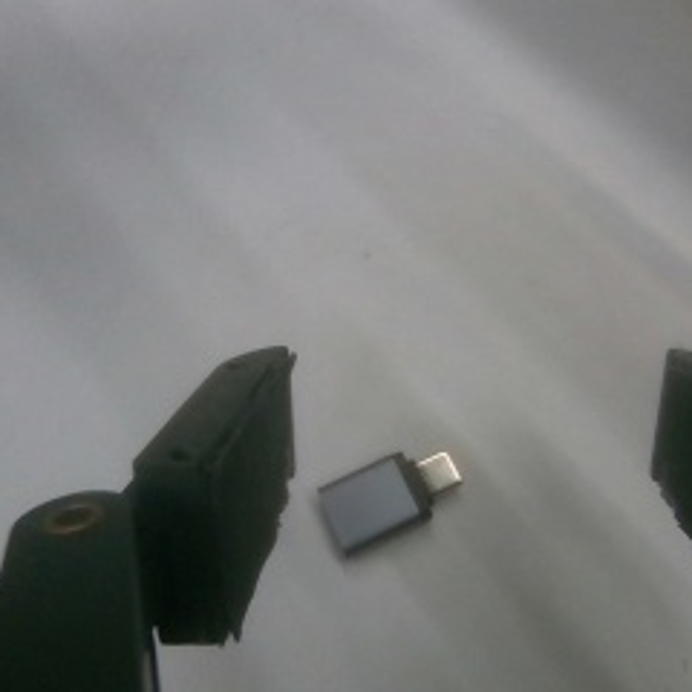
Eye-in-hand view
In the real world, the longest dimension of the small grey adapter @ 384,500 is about 2.7 cm.
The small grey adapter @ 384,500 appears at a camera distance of 11.9 cm.
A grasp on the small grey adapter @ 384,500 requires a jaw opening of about 1.3 cm.
